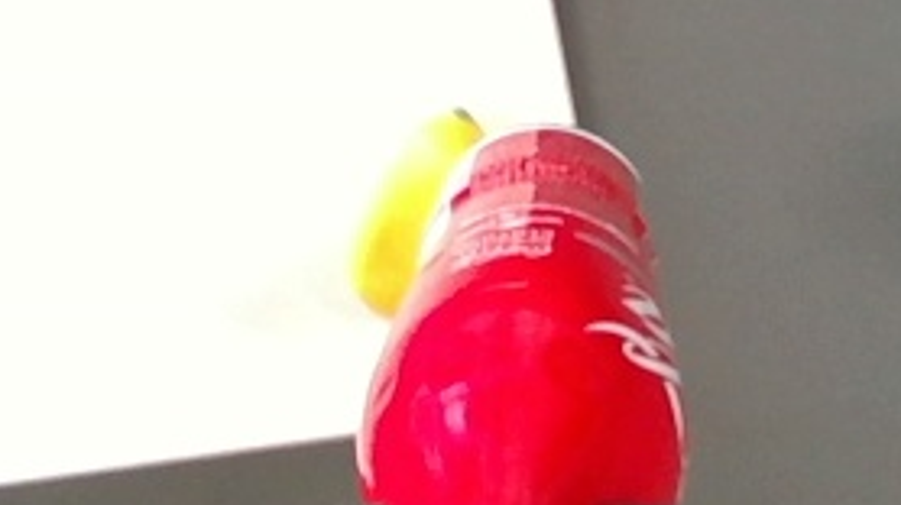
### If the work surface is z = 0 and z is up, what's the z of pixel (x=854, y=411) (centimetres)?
0 cm

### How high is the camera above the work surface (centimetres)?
48 cm

